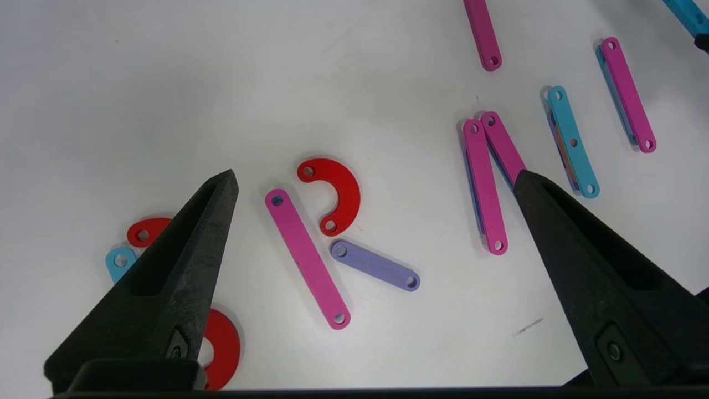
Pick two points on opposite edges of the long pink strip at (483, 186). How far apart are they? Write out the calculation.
Actual size ≈ 13.1 cm
Opposite edges: (470, 119), (498, 254)
Size in the image = sqrt((498 - 470)^2 + (254 - 119)^2) = 138 px
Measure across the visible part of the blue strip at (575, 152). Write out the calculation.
Actual size ≈ 11.9 cm
Opposite edges: (552, 87), (591, 198)
Size in the image = sqrt((591 - 552)^2 + (198 - 87)^2) = 118 px
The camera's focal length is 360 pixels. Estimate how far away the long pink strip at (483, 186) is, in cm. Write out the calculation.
Depth = focal length * actual size / size in the image = 360 * 13.1 / 138 = 34.2 cm
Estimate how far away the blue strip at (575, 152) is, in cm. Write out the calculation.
Depth = focal length * actual size / size in the image = 360 * 11.9 / 118 = 36.3 cm
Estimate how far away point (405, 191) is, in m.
0.329
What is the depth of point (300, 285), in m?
0.306
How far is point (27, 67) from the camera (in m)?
0.268
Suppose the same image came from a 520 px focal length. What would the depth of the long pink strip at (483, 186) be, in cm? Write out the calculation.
Depth = focal length * actual size / size in the image = 520 * 13.1 / 138 = 49.4 cm
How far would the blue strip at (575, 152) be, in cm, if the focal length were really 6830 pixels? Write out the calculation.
Depth = focal length * actual size / size in the image = 6830 * 11.9 / 118 = 688.8 cm
